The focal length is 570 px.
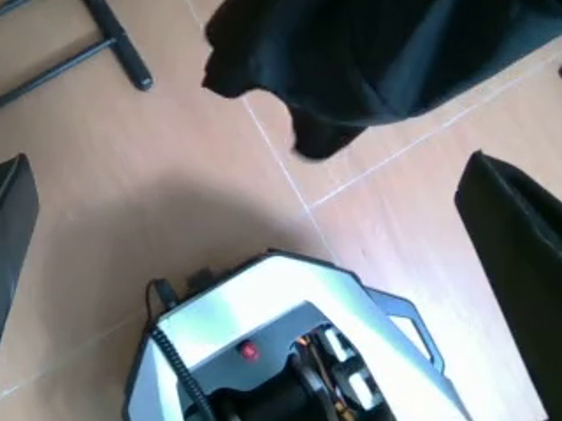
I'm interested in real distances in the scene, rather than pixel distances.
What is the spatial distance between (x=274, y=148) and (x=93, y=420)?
0.689 meters

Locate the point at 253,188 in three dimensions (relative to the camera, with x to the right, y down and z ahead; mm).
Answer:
(-64, -48, 1257)

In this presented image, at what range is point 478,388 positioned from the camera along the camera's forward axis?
139.0cm

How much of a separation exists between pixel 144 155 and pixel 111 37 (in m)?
0.255

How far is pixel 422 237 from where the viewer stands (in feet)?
4.472

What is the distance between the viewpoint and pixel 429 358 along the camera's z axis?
1.163 meters

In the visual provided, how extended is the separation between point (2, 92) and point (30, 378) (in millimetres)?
588

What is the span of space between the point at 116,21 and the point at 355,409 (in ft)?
2.953

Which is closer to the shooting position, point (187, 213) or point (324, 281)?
point (324, 281)

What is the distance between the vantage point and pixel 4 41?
1115 mm

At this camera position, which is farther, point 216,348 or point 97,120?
point 97,120

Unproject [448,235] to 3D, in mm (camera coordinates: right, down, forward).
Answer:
(380, 58, 1382)

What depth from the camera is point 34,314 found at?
44.03 inches

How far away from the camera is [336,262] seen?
130.4 cm

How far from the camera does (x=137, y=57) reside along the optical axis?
116.8 cm

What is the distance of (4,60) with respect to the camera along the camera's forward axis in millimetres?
1114

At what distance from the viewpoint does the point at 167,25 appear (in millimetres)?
1216

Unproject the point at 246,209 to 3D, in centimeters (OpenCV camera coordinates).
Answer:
(-7.9, -0.2, 125.1)

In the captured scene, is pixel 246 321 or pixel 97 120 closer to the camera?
pixel 246 321

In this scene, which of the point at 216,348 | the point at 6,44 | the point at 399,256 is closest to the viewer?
the point at 216,348

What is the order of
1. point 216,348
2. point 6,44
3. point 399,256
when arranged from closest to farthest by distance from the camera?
point 216,348 → point 6,44 → point 399,256

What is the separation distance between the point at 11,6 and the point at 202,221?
0.597 meters

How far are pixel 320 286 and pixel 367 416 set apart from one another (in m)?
0.265
